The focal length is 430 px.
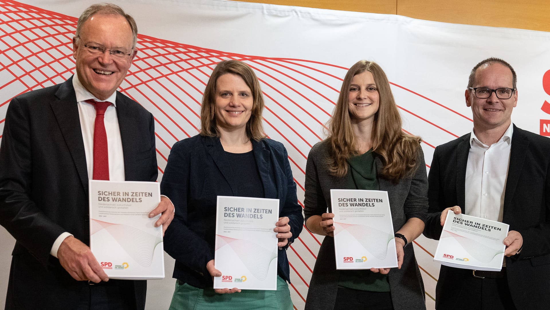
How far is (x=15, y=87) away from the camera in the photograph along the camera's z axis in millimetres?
3240

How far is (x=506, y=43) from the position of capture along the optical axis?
13.1 ft

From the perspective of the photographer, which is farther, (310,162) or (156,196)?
(310,162)

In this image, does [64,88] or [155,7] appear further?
[155,7]

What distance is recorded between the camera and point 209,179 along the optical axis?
6.67 feet

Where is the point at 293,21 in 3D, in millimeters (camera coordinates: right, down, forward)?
(154, -1126, 3656)

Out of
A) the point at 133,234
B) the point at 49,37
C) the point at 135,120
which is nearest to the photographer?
the point at 133,234

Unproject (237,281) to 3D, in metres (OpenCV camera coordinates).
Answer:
(-0.16, 0.55, 1.88)

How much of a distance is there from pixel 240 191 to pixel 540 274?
5.32 feet

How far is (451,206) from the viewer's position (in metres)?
2.46

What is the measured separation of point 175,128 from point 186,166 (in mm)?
1465

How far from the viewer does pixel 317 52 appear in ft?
12.1

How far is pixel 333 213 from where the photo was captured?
6.65 feet

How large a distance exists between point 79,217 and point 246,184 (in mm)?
740

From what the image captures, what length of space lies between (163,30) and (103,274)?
2341 millimetres

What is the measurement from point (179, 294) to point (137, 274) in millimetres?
379

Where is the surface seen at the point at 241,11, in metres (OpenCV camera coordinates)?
(-0.28, -1.19, 3.57)

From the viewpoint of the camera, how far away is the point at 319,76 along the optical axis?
368cm

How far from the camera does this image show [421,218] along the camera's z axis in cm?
223

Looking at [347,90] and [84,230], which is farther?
[347,90]

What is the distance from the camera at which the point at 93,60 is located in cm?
189

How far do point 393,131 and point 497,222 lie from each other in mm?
667

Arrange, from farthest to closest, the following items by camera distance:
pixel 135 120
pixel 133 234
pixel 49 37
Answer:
1. pixel 49 37
2. pixel 135 120
3. pixel 133 234
